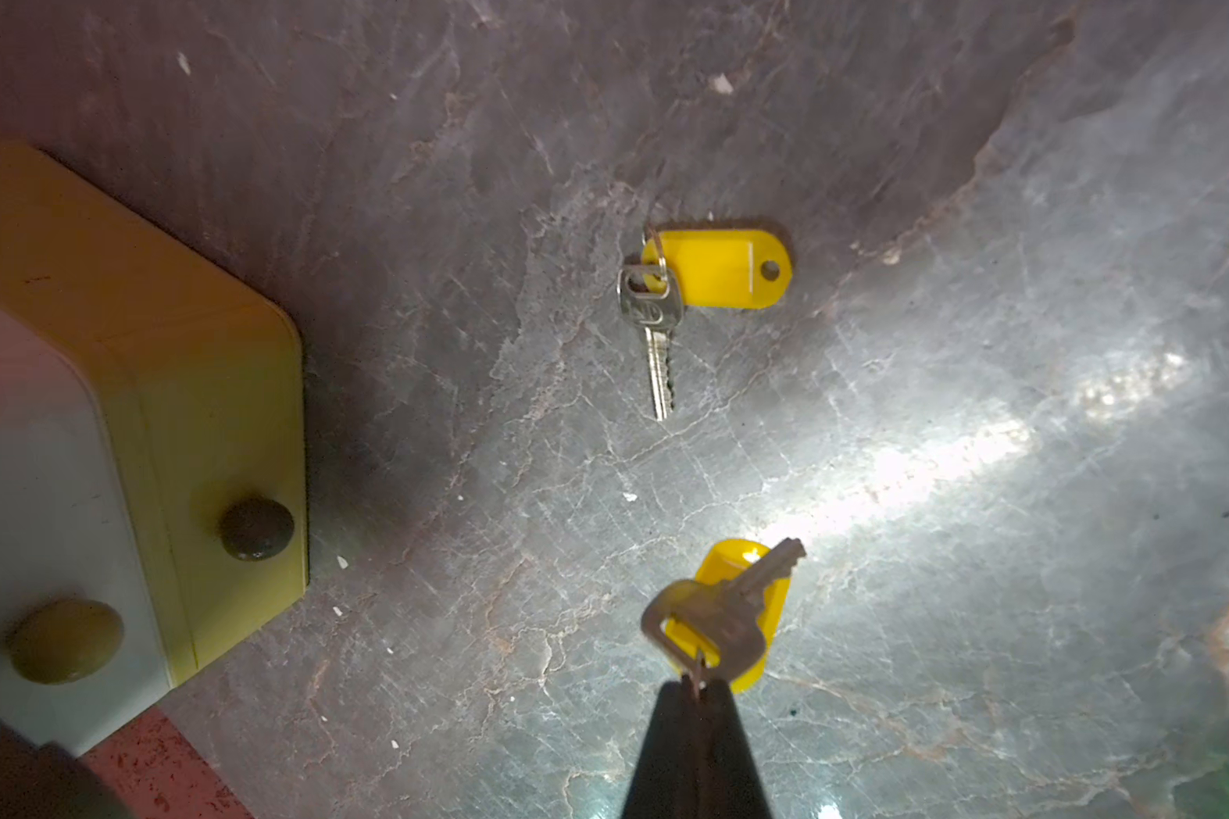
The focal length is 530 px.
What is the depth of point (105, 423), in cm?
19.2
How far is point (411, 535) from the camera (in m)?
0.281
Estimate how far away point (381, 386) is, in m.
0.244
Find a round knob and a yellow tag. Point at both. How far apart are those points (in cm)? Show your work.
Round knob: at (256, 529), depth ≈ 25.7 cm
Yellow tag: at (730, 265), depth ≈ 16.1 cm
Difference across the image ≈ 24.4 cm
Depth difference = 25.7 − 16.1 = 9.6 cm
Total distance = √(difference across the image² + depth difference²) = √(24.4² + 9.6²) = 26.2 cm
